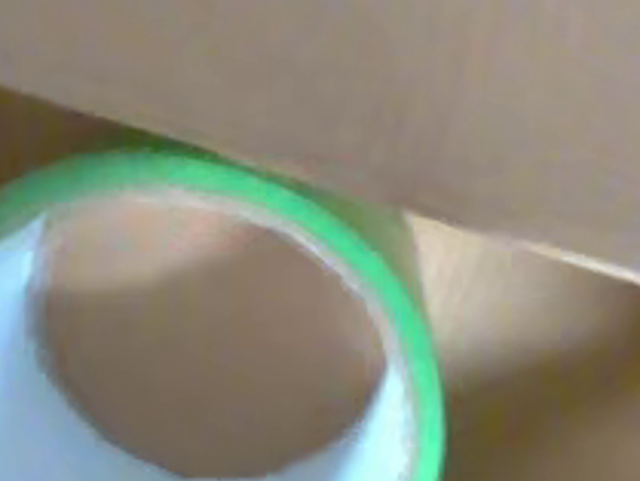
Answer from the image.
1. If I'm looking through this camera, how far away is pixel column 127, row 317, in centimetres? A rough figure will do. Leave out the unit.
22
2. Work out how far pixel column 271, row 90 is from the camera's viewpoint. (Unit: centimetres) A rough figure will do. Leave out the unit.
11
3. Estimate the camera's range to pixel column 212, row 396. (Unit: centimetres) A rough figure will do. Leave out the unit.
22
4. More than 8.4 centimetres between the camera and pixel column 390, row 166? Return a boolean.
True
